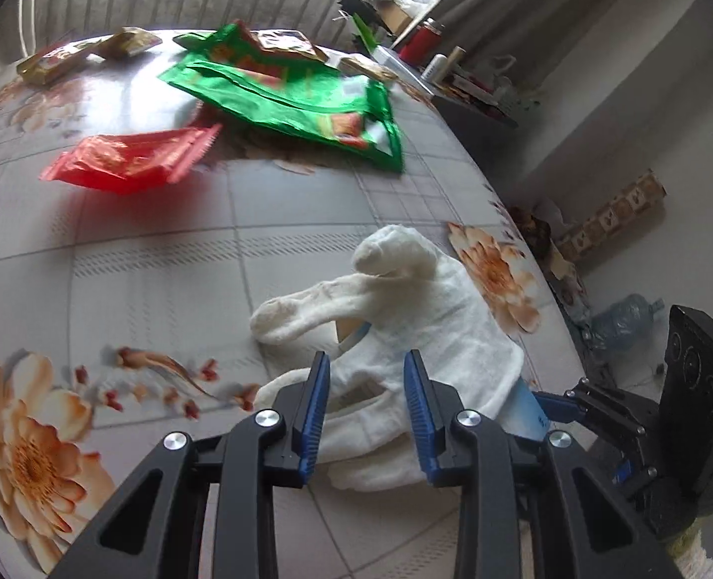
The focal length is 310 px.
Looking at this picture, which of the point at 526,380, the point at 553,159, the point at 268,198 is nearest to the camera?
the point at 268,198

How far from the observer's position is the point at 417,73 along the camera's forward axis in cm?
77.7

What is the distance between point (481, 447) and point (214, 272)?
0.469ft

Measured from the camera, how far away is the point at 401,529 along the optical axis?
0.397 feet

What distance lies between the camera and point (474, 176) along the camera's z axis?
336 mm

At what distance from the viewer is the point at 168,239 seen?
145 millimetres

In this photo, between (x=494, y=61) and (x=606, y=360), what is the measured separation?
1551mm

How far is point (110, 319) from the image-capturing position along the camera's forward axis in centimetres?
11.1

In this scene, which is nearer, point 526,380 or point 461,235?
point 526,380

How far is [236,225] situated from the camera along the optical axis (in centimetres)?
16.8

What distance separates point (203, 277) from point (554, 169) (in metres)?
1.511

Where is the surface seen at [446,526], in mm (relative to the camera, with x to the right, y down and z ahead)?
(50, 135, 130)

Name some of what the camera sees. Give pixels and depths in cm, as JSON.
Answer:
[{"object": "red snack wrapper", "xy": [128, 157], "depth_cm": 14.0}, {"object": "large green bag", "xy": [288, 97], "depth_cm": 25.3}]

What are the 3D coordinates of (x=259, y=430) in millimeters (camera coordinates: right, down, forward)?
(-26, 38, 74)

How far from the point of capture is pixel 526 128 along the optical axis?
1051 mm

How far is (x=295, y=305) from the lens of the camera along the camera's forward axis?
0.463 feet

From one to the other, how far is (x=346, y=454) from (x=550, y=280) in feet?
4.972

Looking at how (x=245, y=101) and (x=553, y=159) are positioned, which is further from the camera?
(x=553, y=159)
